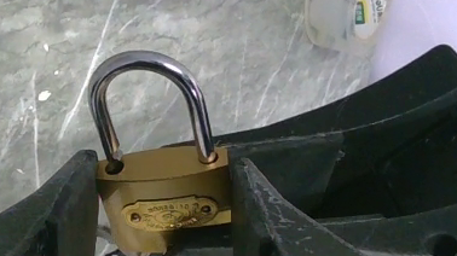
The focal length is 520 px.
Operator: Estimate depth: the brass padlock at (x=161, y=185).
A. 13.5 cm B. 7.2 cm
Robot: A
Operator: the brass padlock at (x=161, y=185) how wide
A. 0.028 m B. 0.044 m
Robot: A
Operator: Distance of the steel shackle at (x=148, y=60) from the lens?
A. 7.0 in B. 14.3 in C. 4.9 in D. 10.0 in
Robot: C
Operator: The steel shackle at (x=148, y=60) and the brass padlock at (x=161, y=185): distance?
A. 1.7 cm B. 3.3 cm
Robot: B
